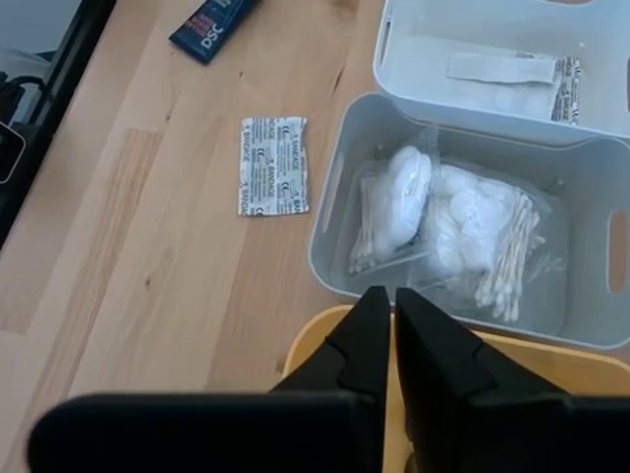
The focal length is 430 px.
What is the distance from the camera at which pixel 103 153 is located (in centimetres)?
37.9

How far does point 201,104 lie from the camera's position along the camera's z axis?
0.386 m

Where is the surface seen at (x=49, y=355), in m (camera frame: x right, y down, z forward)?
(-0.192, 0.086, 0.327)

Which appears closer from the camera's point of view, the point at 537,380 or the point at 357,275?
the point at 537,380

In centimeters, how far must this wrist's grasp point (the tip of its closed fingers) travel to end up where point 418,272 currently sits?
17.4

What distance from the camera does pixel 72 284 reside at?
0.343m

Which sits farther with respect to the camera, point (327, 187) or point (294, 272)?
point (294, 272)

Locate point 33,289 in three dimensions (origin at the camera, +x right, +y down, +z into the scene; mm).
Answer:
(-214, 41, 345)

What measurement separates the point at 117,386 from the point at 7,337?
9.4 cm

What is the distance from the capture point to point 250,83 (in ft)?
1.278

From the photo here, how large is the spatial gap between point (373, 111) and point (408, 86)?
0.342 ft

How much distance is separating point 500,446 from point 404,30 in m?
0.390

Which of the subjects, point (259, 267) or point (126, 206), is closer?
point (259, 267)

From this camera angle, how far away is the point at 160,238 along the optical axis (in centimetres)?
34.9

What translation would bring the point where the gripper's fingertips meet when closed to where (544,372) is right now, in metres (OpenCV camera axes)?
(0.112, 0.061, 0.127)

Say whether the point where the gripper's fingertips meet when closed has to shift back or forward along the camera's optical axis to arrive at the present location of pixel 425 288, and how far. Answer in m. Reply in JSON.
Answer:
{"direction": "forward", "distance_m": 0.168}

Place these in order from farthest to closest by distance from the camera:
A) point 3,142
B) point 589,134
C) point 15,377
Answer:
point 3,142
point 15,377
point 589,134

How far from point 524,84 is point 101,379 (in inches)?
16.15

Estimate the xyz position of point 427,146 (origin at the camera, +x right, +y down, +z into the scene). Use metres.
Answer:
(0.077, -0.062, 0.285)

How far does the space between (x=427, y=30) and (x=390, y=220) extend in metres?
0.215

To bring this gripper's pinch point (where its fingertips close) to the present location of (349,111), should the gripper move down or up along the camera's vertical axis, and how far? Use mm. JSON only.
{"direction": "up", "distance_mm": 101}

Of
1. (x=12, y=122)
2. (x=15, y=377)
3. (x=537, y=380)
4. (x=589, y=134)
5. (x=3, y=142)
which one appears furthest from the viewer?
(x=12, y=122)

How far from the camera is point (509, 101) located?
0.352m

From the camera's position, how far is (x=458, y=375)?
0.063m

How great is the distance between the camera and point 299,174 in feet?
1.162

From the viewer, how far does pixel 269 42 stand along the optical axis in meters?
0.402

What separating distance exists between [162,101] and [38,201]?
0.427ft
